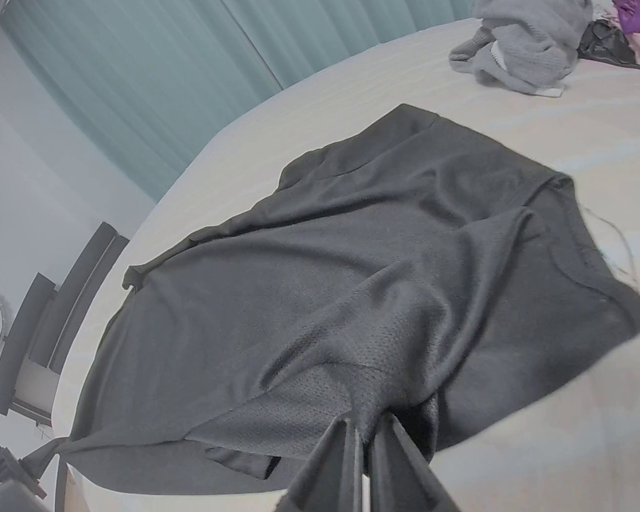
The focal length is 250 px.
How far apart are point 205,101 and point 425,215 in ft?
6.010

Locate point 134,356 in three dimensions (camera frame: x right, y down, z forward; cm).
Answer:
(-23.1, 11.5, 26.4)

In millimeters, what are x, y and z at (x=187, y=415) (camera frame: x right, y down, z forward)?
(-100, 111, 155)

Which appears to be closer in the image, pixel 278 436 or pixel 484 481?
pixel 484 481

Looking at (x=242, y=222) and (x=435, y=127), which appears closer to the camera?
(x=435, y=127)

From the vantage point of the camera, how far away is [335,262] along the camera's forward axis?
0.570ft

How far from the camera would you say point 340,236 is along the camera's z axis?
0.184 meters

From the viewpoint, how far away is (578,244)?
0.089 metres

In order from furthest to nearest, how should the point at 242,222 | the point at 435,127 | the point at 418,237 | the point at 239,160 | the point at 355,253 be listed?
the point at 239,160
the point at 242,222
the point at 435,127
the point at 355,253
the point at 418,237

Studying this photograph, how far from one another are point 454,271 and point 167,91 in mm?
2031

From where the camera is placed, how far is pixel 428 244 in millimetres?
138

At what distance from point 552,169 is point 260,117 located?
0.889 meters

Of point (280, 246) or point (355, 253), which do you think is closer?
point (355, 253)

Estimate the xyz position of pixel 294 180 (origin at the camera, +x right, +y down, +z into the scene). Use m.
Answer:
(-0.027, -0.077, 0.260)

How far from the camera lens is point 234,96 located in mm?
1442

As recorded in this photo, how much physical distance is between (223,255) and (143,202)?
2465mm

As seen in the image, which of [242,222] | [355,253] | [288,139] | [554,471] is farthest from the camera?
[288,139]

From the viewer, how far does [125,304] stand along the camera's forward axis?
0.401 meters

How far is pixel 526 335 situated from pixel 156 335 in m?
0.333

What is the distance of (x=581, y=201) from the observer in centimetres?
10.0

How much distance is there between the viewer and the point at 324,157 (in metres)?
0.257

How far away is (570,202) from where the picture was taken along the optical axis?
103 mm
